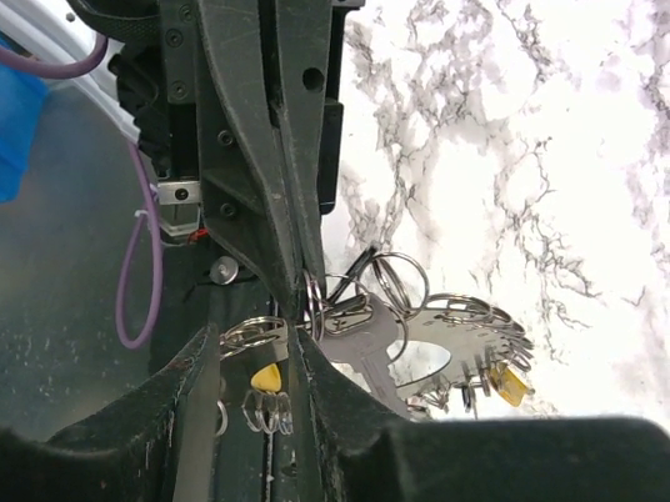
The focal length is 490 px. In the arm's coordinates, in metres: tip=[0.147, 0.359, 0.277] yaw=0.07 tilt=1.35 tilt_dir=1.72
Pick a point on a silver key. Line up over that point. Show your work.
Silver key: at (338, 345)
Spot straight below the gripper: (385, 444)
Gap right in the image ≈ 0.019 m, ignoring height (the point only appears left of the landing spot because of the viewpoint)
Gap up in the image ≈ 0.005 m
Image right, in the arm's axes = (cos(yaw), sin(yaw)) = (cos(0.07), sin(0.07)) = (0.998, 0.070)
Image up, in the arm's axes = (-sin(yaw), cos(yaw)) = (-0.070, 0.998)
Move = gap right · image right + gap up · image up = 0.019 · (0.998, 0.070) + 0.005 · (-0.070, 0.998) = (0.019, 0.006) m
Goal = tip + move = (0.147, 0.359) + (0.019, 0.006) = (0.166, 0.365) m
Distance to move = √(0.019² + 0.006²) = 0.01992 m
Lined up to begin with (within 0.02 m)? 0.01992 < 0.02, so yes
